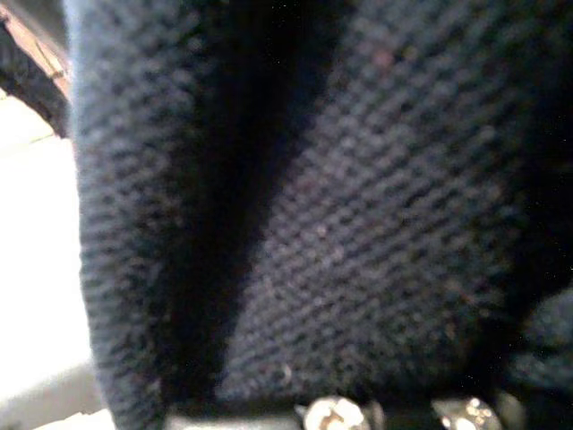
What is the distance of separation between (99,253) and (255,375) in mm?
35

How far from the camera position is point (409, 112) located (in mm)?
52

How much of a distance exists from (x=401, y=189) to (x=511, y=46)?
2.3cm

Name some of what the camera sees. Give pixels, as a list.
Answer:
- dark knit cloth (303, 225)

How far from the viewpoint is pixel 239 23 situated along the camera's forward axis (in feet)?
0.17

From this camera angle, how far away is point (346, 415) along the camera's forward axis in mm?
61

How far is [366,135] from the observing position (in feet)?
0.18

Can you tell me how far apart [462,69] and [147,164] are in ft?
0.16

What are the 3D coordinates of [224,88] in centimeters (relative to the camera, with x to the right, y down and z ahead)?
(-1.0, -1.9, 5.7)

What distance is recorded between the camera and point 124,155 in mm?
57

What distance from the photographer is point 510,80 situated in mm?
48

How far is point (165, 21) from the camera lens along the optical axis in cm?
4.9

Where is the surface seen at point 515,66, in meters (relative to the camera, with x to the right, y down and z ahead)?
(0.030, -0.019, 0.048)

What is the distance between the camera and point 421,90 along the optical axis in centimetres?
5.1
